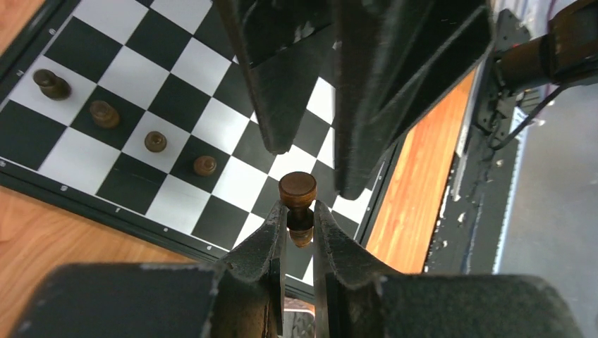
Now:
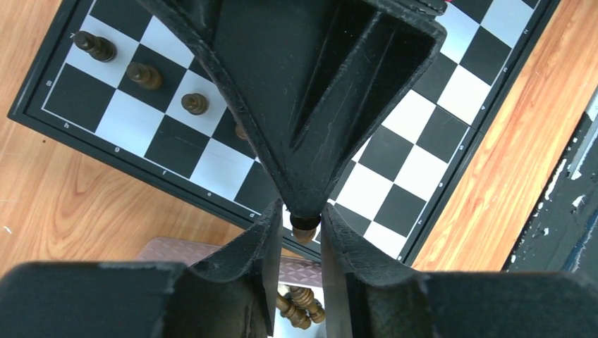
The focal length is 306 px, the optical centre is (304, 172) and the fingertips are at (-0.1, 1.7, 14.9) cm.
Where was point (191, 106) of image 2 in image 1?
[155, 142]
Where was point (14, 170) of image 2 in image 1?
out of view
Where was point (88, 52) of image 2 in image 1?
[43, 89]
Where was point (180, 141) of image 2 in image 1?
[136, 178]
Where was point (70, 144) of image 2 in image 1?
[7, 184]
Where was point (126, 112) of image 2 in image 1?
[78, 149]
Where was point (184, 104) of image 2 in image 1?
[148, 140]
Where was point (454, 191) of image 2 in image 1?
[378, 214]
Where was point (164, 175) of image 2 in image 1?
[117, 213]
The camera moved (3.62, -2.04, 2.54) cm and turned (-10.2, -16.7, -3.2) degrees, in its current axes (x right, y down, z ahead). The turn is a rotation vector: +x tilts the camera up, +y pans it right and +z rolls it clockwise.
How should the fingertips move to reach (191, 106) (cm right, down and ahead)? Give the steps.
In image 1: (155, 142)
Lens distortion: small
Corrected for the turn = (155, 142) rotated by (10.2, 16.7, 3.2) degrees = (254, 85)
Disparity in x = 254 - 191 = 63 px
Pixels from centre = 254 - 304 = -50 px
Depth = (focal length × move right - pixels from centre × move ahead) / disparity = (306 × 3.62 - (-50) × 2.54) / 63 = (1107.72 - (-127)) / 63 = 1234.72 / 63 = 19.6 cm
Right of the camera = (x - centre x) × depth / focal length = (191 - 304) × 19.6 / 306 = -7.2 cm
Down from the camera = (y - centre y) × depth / focal length = (106 - 172) × 19.6 / 306 = -4.2 cm
From the fingertips = (right, down, depth) - fingertips = (-7.2, -4.2, 19.6) - (-0.1, 1.7, 14.9) = (-7.1, -5.9, 4.7) cm
Between the fingers? no
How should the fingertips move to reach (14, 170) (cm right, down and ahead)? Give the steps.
In image 1: out of view, so can't triangulate
Depth by eye ≈ 22.5 cm
Right of the camera ≈ -21.6 cm
Down from the camera ≈ -0.2 cm
From the fingertips = (right, down, depth) - fingertips = (-21.6, -0.2, 22.5) - (-0.1, 1.7, 14.9) = (-21.5, -1.9, 7.6) cm
Between the fingers? no
